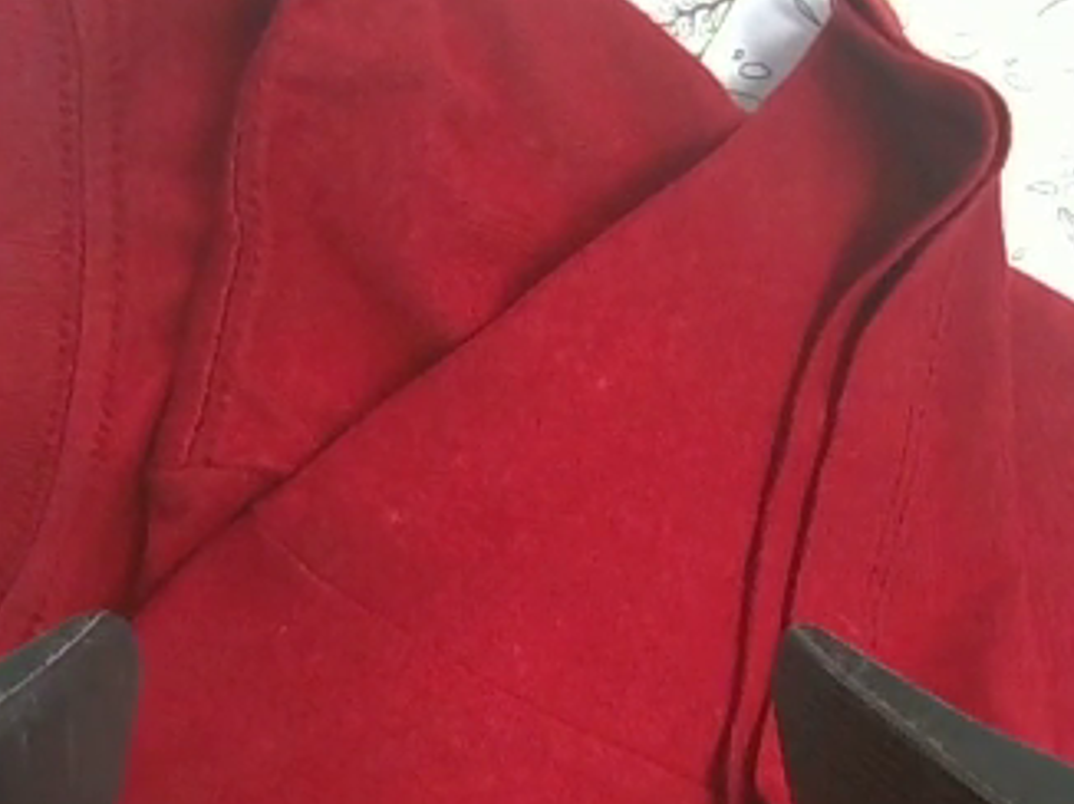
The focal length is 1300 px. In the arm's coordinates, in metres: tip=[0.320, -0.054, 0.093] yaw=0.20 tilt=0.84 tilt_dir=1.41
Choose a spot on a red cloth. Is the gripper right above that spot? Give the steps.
Red cloth: at (396, 311)
Where the gripper would land: (303, 570)
Error right in the image: about 0.016 m
Error up in the image: about 0.042 m
Image right, in the arm's axes = (cos(yaw), sin(yaw)) = (cos(0.20), sin(0.20)) = (0.980, 0.199)
Image up, in the arm's axes = (-sin(yaw), cos(yaw)) = (-0.199, 0.980)
Move = error right * image right + error up * image up = 0.016 * (0.980, 0.199) + 0.042 * (-0.199, 0.980) = (0.007, 0.044) m
Target = tip + move = (0.320, -0.054) + (0.007, 0.044) = (0.327, -0.010) m
Length of the move = sqrt(0.007^2 + 0.044^2) = 0.045 m
Lined up (within 0.02 m)? 0.045 >= 0.02, so no
